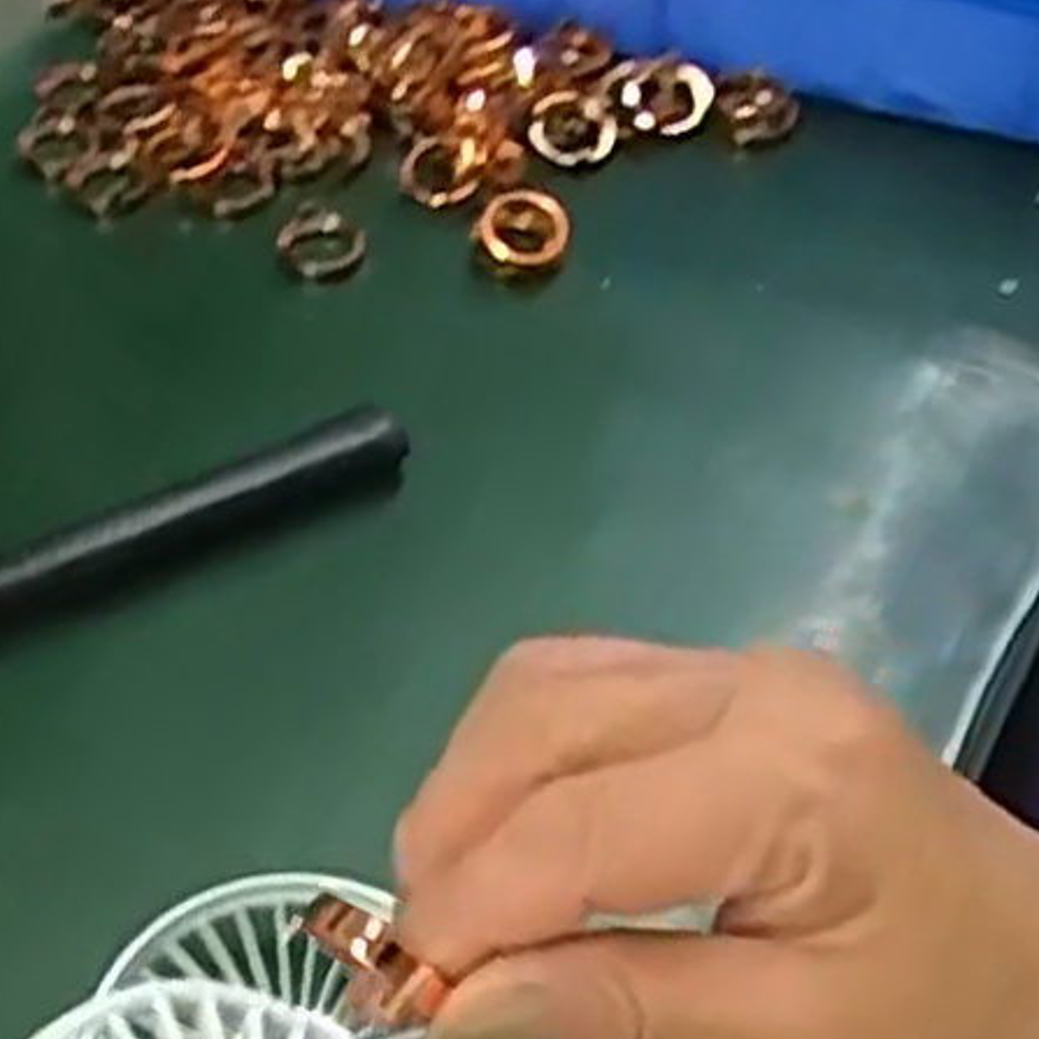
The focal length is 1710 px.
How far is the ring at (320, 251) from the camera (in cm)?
54.2
